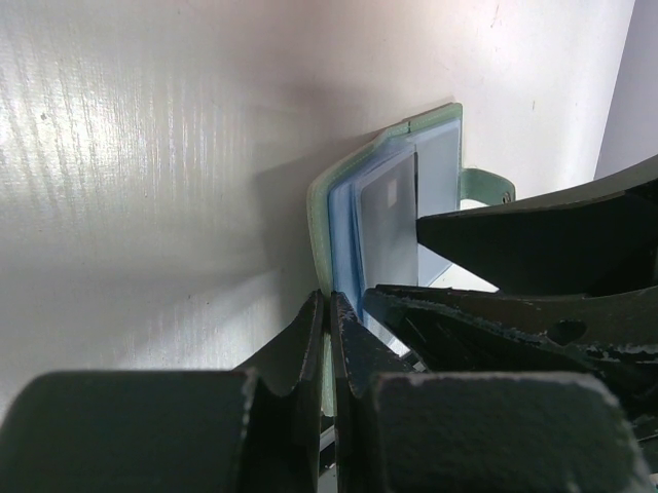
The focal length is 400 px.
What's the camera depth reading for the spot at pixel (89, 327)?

10.6 cm

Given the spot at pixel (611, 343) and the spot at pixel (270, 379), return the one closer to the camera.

the spot at pixel (270, 379)

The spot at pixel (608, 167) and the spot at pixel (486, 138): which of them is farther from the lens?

the spot at pixel (608, 167)

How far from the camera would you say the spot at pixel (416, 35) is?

18.9 cm

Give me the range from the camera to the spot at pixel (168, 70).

10.6 cm

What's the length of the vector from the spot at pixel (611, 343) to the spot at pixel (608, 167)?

70.9 cm

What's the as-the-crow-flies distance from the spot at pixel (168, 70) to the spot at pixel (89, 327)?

7.1 cm

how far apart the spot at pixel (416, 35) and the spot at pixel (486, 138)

11.3 cm

